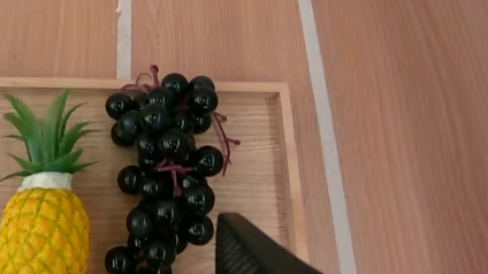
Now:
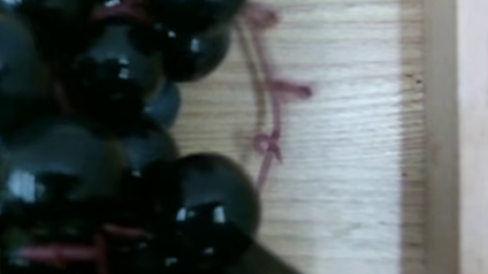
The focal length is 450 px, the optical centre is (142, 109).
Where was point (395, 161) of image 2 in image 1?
[271, 168]
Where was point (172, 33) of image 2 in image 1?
[194, 117]
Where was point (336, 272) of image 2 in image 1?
[253, 209]
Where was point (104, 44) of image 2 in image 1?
[177, 116]
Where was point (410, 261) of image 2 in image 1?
[279, 204]
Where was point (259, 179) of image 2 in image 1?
[223, 174]
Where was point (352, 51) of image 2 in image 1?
[253, 130]
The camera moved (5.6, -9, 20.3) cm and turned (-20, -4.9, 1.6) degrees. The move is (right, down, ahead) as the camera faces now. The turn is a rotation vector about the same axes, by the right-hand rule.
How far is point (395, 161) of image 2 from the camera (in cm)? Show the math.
Match in image 1: (271, 168)
Lens distortion: small
Corrected for the turn = (271, 168) rotated by (20, 4.9, -1.6) degrees = (316, 4)
Shift in y = 4 − 161 = -157 px
Pixels from centre = 4 − 109 = -105 px
Depth = (focal length × move down − pixels from centre × move ahead) / shift = (450 × (-9) − (-105) × 20.3) / (-157) = (-4050 − (-2131.5)) / (-157) = -1918.5 / (-157) = 12.2 cm
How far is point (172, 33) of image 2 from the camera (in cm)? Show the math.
Match in image 1: (194, 117)
Lens distortion: small
Corrected for the turn = (194, 117) rotated by (20, 4.9, -1.6) degrees = (236, -49)
Shift in y = -49 − 33 = -82 px
Pixels from centre = -49 − 109 = -158 px
Depth = (focal length × move down − pixels from centre × move ahead) / shift = (450 × (-9) − (-158) × 20.3) / (-82) = (-4050 − (-3207.4)) / (-82) = -842.6 / (-82) = 10.3 cm
